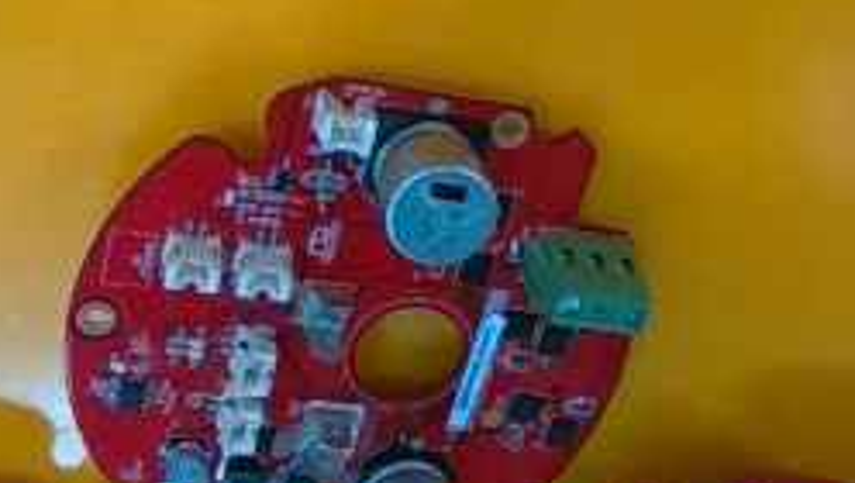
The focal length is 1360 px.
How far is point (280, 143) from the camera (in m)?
0.200
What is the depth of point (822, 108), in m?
0.207
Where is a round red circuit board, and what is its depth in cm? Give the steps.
Pixel: (153, 381)
Edge pixels: (70, 374), (527, 286)
Span in the image = sqrt((527 - 70)**2 + (374 - 286)**2) = 465 px
Real span ~ 7.3 cm
Depth = focal length * real span / span in the image = 1360 * 7.3 / 465 = 21.4 cm
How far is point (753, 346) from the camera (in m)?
0.224
